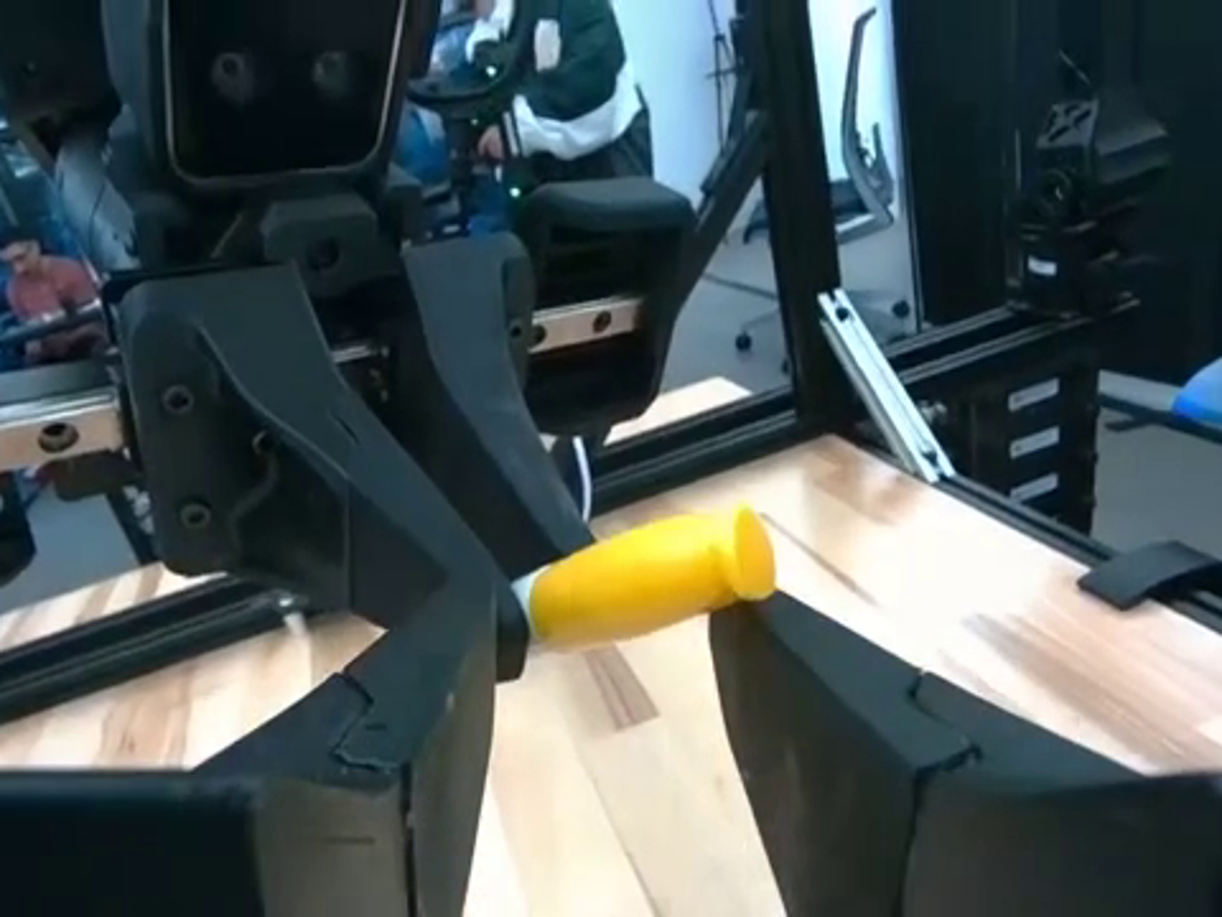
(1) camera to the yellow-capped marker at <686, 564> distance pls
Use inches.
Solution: 3.4 inches.
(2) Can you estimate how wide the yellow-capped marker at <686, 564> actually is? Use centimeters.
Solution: 1.1 centimeters.
